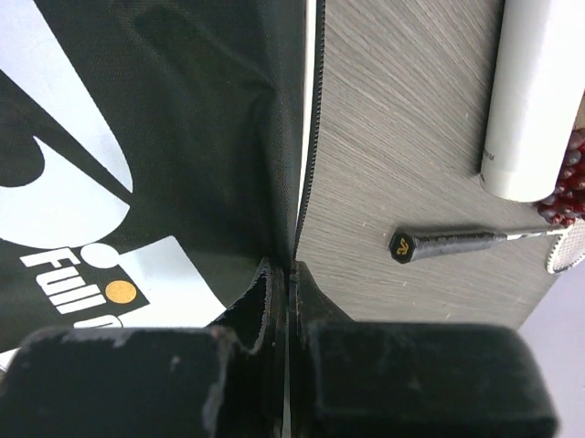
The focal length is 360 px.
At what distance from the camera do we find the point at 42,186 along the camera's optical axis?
175 millimetres

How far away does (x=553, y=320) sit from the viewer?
2.402 ft

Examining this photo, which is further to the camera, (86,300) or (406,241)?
(406,241)

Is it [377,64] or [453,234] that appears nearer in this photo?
[377,64]

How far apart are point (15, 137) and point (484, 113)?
0.356 meters

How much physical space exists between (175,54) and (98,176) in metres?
0.073

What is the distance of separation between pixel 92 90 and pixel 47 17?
32 millimetres

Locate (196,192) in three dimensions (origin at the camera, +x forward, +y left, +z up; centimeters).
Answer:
(20.4, 5.5, 1.6)

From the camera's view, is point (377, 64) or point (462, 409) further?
point (377, 64)

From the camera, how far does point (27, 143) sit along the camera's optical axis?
0.166 m

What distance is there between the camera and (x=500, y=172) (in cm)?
32.8

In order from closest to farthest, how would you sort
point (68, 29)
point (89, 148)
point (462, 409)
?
point (462, 409) < point (68, 29) < point (89, 148)

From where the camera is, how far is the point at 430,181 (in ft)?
1.106

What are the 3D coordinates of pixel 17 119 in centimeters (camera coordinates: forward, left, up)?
(16.1, 12.5, 4.6)

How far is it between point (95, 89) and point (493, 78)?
0.315 meters

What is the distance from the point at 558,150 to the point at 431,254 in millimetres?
140

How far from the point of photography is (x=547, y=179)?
1.052ft

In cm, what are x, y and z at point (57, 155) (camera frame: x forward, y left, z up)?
(17.3, 11.5, 3.2)

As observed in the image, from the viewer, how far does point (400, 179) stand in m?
0.313

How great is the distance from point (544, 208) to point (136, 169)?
502mm

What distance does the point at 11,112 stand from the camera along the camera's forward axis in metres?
0.159

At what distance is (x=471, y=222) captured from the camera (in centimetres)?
41.6

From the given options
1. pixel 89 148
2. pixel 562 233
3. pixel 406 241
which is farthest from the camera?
pixel 562 233
